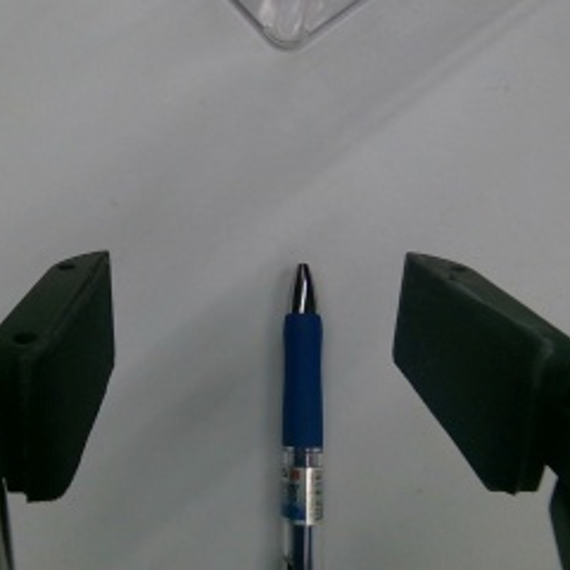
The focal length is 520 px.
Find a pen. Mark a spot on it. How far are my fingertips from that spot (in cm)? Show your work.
Where the fingertips would meet: at (269, 294), depth ≈ 11.2 cm
Pen: at (302, 326), depth ≈ 15.1 cm
Forward = object depth - fingertip depth = 15.1 - 11.2 = 3.9 cm
Right of the fingertips ≈ 1.3 cm
Down from the fingertips ≈ 1.0 cm
Total distance = sqrt(forward^2 + right^2 + down^2) = sqrt(3.9^2 + 1.3^2 + 1.0^2) = 4.2 cm
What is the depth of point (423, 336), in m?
0.099
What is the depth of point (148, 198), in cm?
17.1
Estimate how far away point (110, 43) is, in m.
0.185
